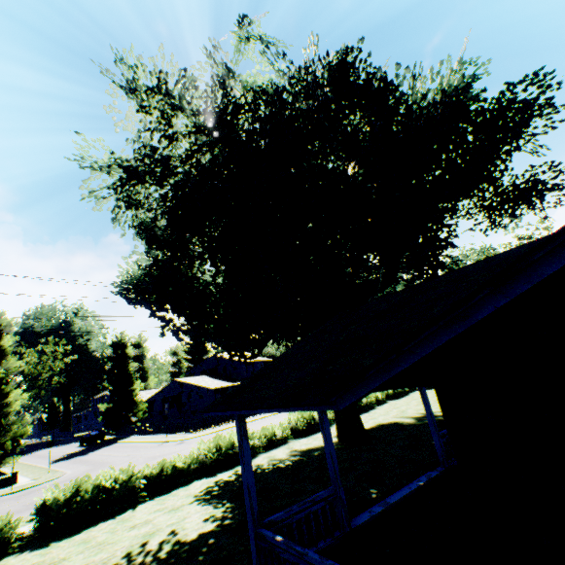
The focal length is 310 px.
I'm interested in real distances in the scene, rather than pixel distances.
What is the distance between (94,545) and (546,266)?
14.1 m

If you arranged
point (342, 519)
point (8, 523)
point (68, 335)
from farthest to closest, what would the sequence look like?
point (68, 335) > point (8, 523) > point (342, 519)

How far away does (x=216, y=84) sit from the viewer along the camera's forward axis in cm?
1672

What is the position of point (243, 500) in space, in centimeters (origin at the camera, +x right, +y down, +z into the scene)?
(-148, 809, 1177)

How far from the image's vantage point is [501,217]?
18.5 metres

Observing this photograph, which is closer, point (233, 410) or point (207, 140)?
point (233, 410)

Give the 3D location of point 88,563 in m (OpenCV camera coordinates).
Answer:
(-5.57, 8.05, 8.99)

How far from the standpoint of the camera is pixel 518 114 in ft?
49.5

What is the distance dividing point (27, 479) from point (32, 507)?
1075 cm

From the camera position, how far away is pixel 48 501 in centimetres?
1229

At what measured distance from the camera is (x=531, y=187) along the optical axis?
16.1m

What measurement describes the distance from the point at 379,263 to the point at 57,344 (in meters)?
79.1

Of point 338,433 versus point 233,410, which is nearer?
point 233,410

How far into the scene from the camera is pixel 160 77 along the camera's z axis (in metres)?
15.2

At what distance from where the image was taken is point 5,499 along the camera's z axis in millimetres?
18996

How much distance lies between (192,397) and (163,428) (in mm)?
6857

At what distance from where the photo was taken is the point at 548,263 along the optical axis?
245 cm

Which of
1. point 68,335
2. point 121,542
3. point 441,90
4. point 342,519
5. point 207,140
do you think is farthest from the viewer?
point 68,335

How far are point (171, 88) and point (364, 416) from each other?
2605 cm

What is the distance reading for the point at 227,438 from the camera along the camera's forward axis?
18.0 meters

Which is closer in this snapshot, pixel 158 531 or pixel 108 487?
pixel 158 531

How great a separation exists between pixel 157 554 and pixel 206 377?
44.3 m

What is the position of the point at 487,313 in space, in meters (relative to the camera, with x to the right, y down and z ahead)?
(1.78, 0.27, 2.77)
